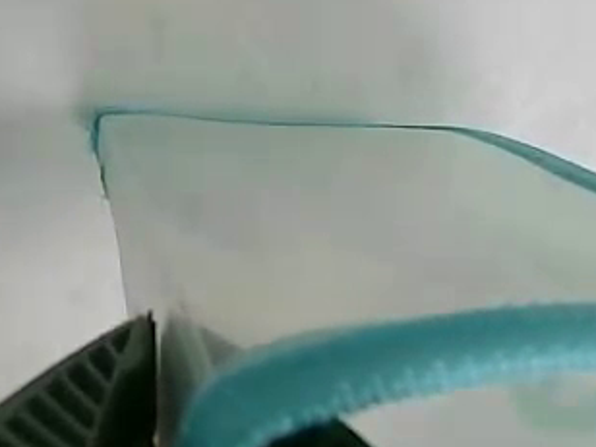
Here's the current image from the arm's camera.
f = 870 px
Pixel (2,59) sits 29.7cm from the camera.
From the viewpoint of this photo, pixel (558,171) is 32.8cm away.
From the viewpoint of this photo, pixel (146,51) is 30.8cm away.
